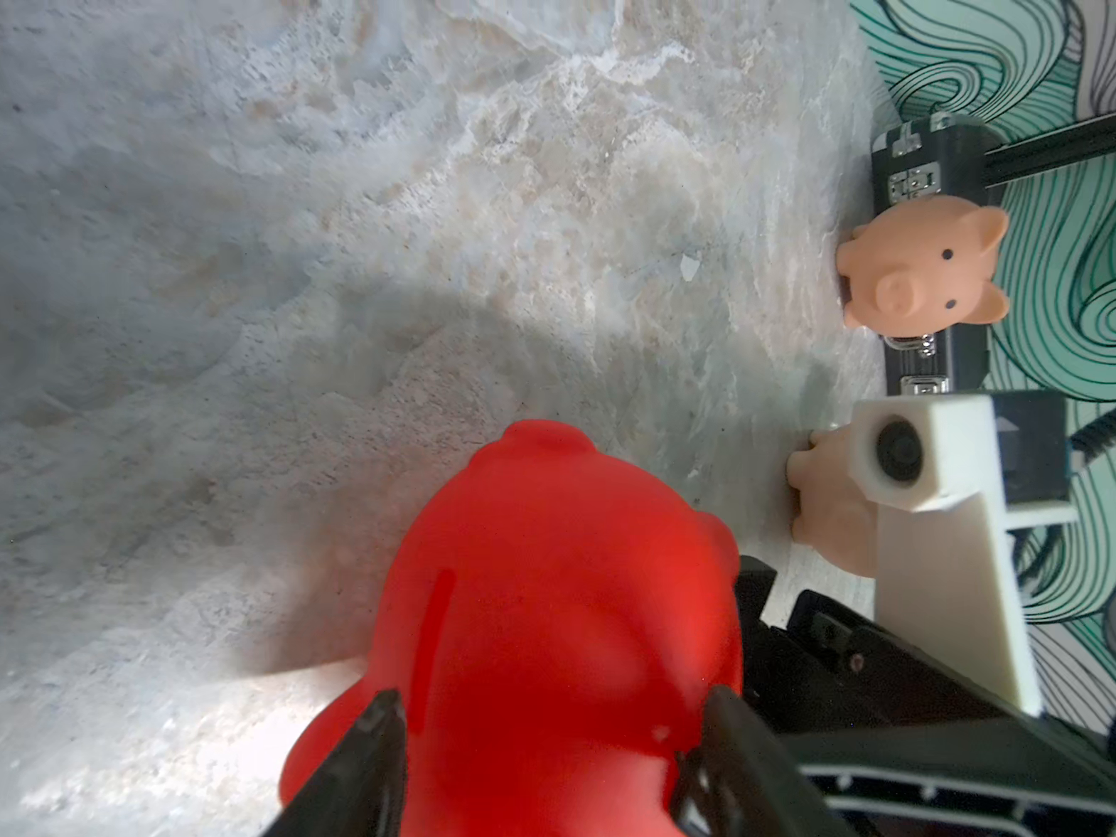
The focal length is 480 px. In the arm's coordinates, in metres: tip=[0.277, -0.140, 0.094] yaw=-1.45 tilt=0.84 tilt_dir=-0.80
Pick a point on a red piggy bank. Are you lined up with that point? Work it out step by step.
Red piggy bank: at (557, 641)
Spot straight below the gripper: (550, 706)
Gap right in the image ≈ 0.000 m
Gap up in the image ≈ 0.012 m
Image right, in the arm's axes = (cos(yaw), sin(yaw)) = (cos(-1.45), sin(-1.45)) = (0.121, -0.993)
Image up, in the arm's axes = (-sin(yaw), cos(yaw)) = (0.993, 0.121)
Move = gap right * image right + gap up * image up = 0.000 * (0.121, -0.993) + 0.012 * (0.993, 0.121) = (0.012, 0.001) m
Goal = tip + move = (0.277, -0.140) + (0.012, 0.001) = (0.289, -0.139) m
Length of the move = sqrt(0.012^2 + 0.001^2) = 0.012 m
Lined up (within 0.02 m)? 0.012 < 0.02, so yes
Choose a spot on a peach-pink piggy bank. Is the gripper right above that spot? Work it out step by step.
Peach-pink piggy bank: at (918, 262)
Spot straight below the gripper: (550, 706)
Gap right in the image ≈ 0.400 m
Gap up in the image ≈ 0.175 m
Image right, in the arm's axes = (cos(yaw), sin(yaw)) = (cos(-1.45), sin(-1.45)) = (0.121, -0.993)
Image up, in the arm's axes = (-sin(yaw), cos(yaw)) = (0.993, 0.121)
Move = gap right * image right + gap up * image up = 0.400 * (0.121, -0.993) + 0.175 * (0.993, 0.121) = (0.222, -0.376) m
Goal = tip + move = (0.277, -0.140) + (0.222, -0.376) = (0.499, -0.516) m
Length of the move = sqrt(0.222^2 + (-0.376)^2) = 0.437 m
Lined up (within 0.02 m)? 0.437 >= 0.02, so no
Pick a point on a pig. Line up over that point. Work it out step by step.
Pig: at (837, 520)
Spot straight below the gripper: (550, 706)
Gap right in the image ≈ 0.310 m
Gap up in the image ≈ -0.007 m (measured parallel to the ground, though from here the point appears above the landing spot)
Image right, in the arm's axes = (cos(yaw), sin(yaw)) = (cos(-1.45), sin(-1.45)) = (0.121, -0.993)
Image up, in the arm's axes = (-sin(yaw), cos(yaw)) = (0.993, 0.121)
Move = gap right * image right + gap up * image up = 0.310 * (0.121, -0.993) + (-0.007) * (0.993, 0.121) = (0.031, -0.309) m
Goal = tip + move = (0.277, -0.140) + (0.031, -0.309) = (0.308, -0.449) m
Length of the move = sqrt(0.031^2 + (-0.309)^2) = 0.311 m
Lined up before the move (within 0.02 m)? 0.311 >= 0.02, so no
